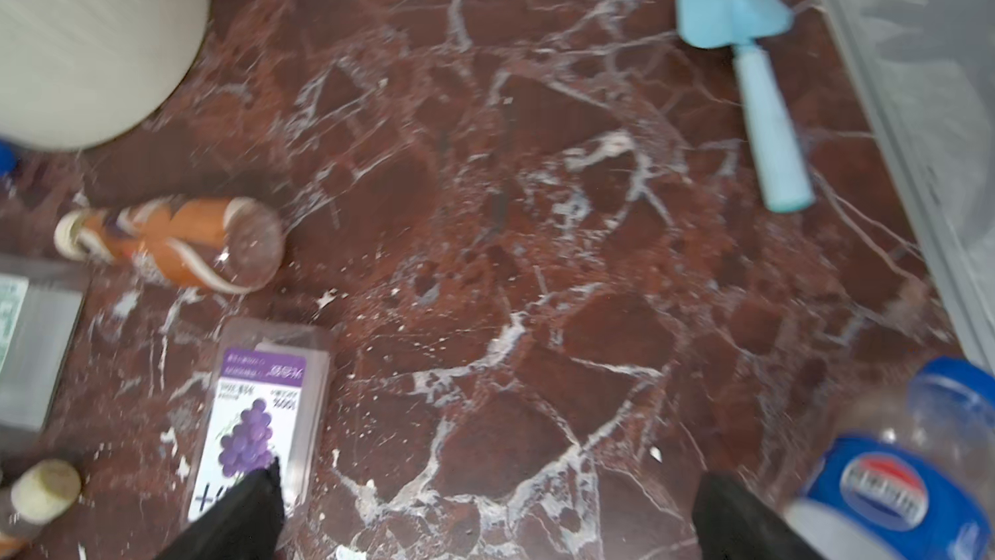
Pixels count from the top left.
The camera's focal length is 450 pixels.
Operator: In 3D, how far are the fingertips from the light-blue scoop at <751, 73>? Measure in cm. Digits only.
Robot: 31.6
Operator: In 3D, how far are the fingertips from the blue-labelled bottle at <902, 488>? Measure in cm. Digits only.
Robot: 21.1
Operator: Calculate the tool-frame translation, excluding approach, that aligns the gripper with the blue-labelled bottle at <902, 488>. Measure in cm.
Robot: 18.1 to the right, 8.9 down
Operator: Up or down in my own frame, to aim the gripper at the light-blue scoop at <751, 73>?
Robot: up
